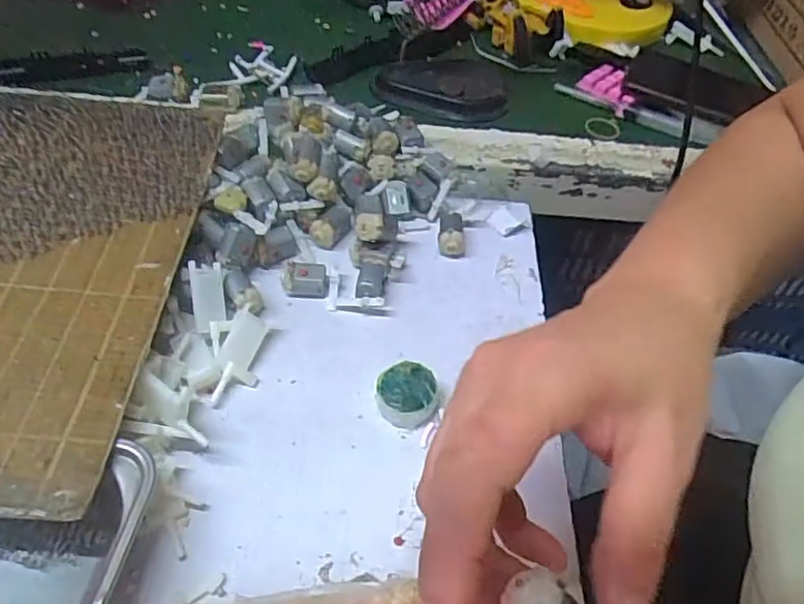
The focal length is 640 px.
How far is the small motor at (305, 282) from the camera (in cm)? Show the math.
Edge pixels: (282, 280), (329, 280)
Real size ≈ 2.9 cm
Size in the image = 329 − 282 = 47 px
Depth = focal length × real size / size in the image = 640 × 2.9 / 47 = 39.5 cm
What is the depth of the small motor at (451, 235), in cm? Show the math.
Edge pixels: (450, 212), (452, 258)
Real size ≈ 3.2 cm
Size in the image = √((452 − 450)² + (258 − 212)²) = 46 px
Depth = focal length × real size / size in the image = 640 × 3.2 / 46 = 44.5 cm
